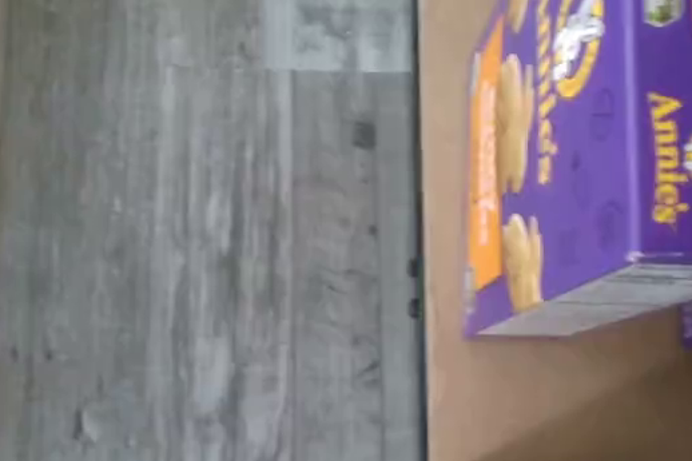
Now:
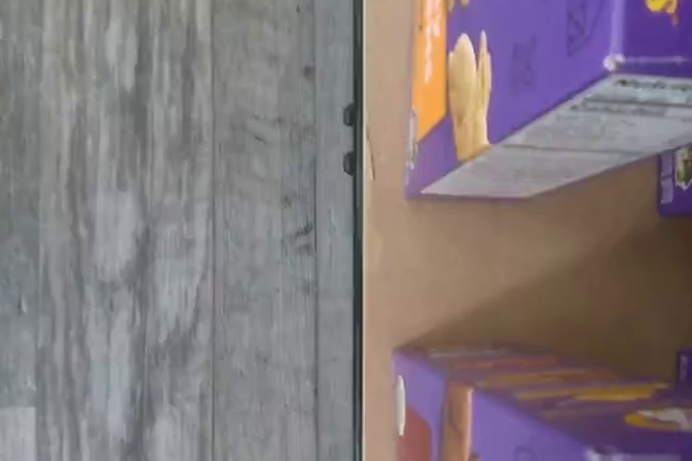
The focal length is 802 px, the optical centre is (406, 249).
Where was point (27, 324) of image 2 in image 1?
[134, 456]
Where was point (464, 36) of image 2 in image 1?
[516, 216]
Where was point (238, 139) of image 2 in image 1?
[314, 290]
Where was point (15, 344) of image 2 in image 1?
out of view
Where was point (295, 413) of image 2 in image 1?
out of view
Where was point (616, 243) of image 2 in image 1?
[648, 374]
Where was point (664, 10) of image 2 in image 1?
[667, 221]
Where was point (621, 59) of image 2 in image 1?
[639, 254]
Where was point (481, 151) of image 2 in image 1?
[535, 305]
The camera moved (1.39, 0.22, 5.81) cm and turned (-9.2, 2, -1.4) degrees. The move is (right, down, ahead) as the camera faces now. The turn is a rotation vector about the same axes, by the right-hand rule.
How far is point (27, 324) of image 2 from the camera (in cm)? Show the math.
Match in image 1: (134, 456)
Lens distortion: small
Corrected for the turn = (134, 456) rotated by (9.2, -2, 1.4) degrees = (107, 318)
Disparity in x = 107 − 27 = 80 px
Pixels from centre = 107 − 406 = -299 px
Depth = (focal length × move right − pixels from centre × move ahead) ÷ disparity = (802 × 1.39 − (-299) × 5.81) ÷ 80 = (1114.78 − (-1737.19)) ÷ 80 = 2851.97 ÷ 80 = 35.6 cm
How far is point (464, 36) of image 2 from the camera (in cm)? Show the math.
Match in image 1: (516, 216)
Lens distortion: small
Corrected for the turn = (516, 216) rotated by (9.2, -2, 1.4) degrees = (492, 88)
Disparity in y = 88 − 36 = 52 px
Pixels from centre = 88 − 249 = -161 px
Depth = (focal length × move down − pixels from centre × move ahead) ÷ disparity = (802 × 0.22 − (-161) × 5.81) ÷ 52 = (176.44 − (-935.41)) ÷ 52 = 1111.85 ÷ 52 = 21.4 cm
